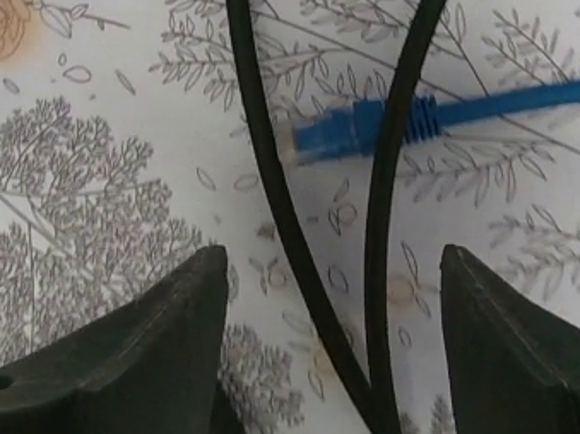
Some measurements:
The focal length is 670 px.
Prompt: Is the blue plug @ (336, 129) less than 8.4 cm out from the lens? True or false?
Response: False

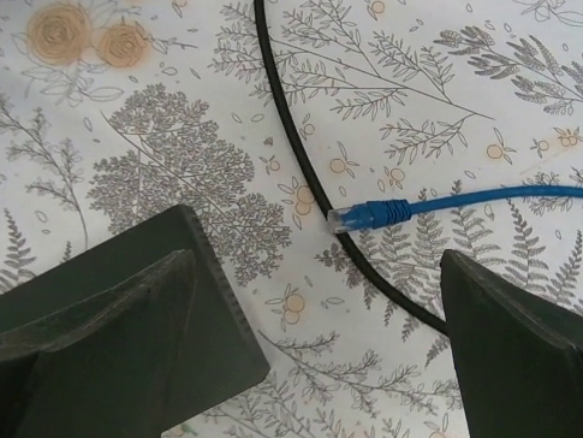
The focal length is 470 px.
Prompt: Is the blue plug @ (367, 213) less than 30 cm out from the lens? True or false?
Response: True

